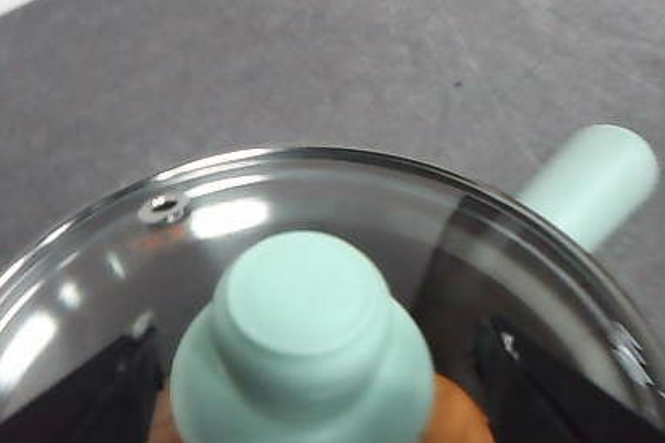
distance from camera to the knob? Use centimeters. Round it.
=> 12 cm
